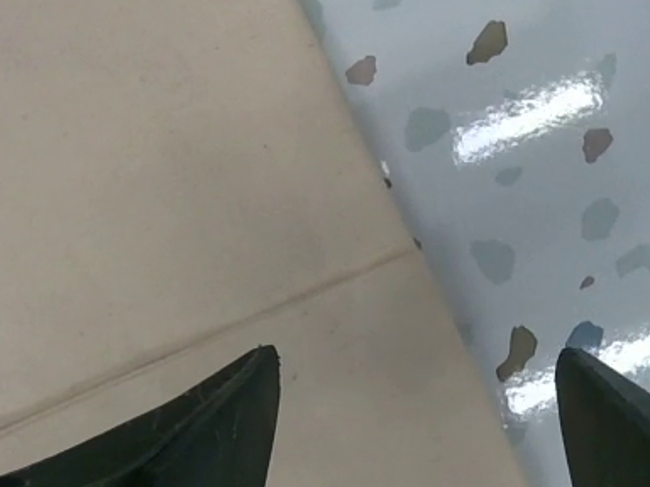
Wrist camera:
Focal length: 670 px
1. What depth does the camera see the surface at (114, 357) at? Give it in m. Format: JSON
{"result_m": 0.222}
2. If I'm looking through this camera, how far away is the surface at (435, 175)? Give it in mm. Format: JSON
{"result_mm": 204}
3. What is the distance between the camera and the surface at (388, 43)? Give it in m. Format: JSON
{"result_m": 0.201}
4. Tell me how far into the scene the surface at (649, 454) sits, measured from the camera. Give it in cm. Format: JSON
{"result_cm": 8.3}
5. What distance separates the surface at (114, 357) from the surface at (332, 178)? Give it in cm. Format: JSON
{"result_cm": 9.1}
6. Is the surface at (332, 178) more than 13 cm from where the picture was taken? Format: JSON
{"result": true}
